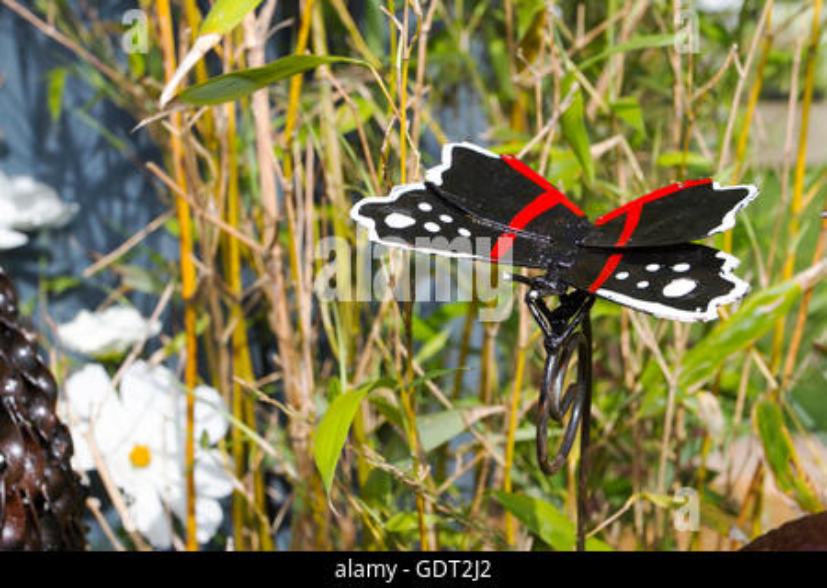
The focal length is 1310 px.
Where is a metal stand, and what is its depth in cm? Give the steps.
Location: (552, 390)
Opposite edges: (552, 280), (577, 548)
Size in pixels = sqrt((577 - 552)^2 + (548 - 280)^2) = 269 px
Physical size ≈ 12.9 cm
Distance from the camera = focal length * physical size / size in pixels = 1310 * 12.9 / 269 = 62.8 cm
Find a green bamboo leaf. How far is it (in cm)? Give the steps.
Location: (254, 79)
Opposite edges: (177, 101), (366, 63)
Size in pixels = sqrt((366 - 177)^2 + (101 - 63)^2) = 193 px
Physical size ≈ 9.8 cm
Distance from the camera = focal length * physical size / size in pixels = 1310 * 9.8 / 193 = 66.5 cm
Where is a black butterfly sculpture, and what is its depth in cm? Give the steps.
Location: (568, 254)
Opposite edges: (359, 203), (745, 291)
Size in pixels = sqrt((745 - 359)^2 + (291 - 203)^2) = 396 px
Physical size ≈ 18.8 cm
Distance from the camera = focal length * physical size / size in pixels = 1310 * 18.8 / 396 = 62.2 cm
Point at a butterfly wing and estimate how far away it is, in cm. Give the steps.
Location: (445, 228)
Opposite edges: (353, 206), (552, 256)
Size in pixels = sqrt((552 - 353)^2 + (256 - 206)^2) = 205 px
Physical size ≈ 9.7 cm
Distance from the camera = focal length * physical size / size in pixels = 1310 * 9.7 / 205 = 62.0 cm
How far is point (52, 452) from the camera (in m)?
0.76
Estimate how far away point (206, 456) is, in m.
0.98
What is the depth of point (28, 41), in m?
0.98
